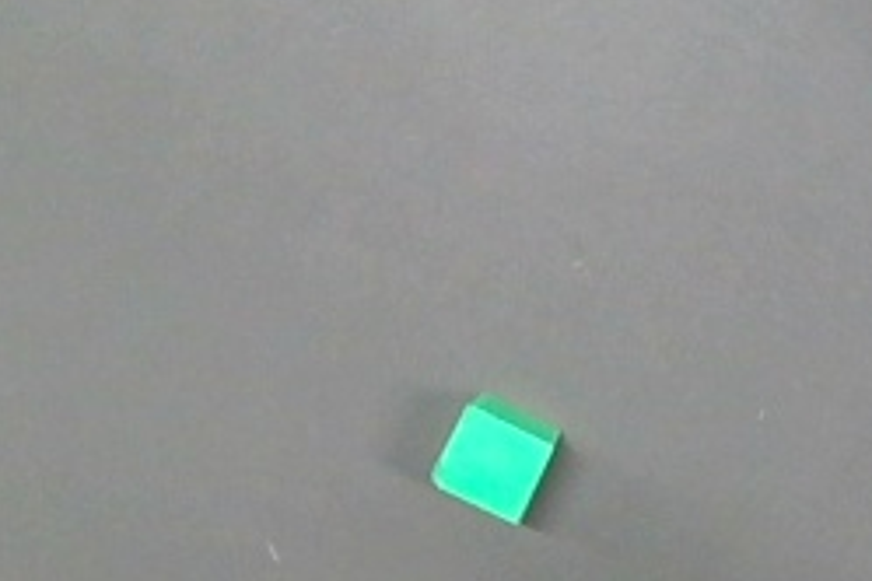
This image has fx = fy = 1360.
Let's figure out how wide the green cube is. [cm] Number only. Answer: 4.1
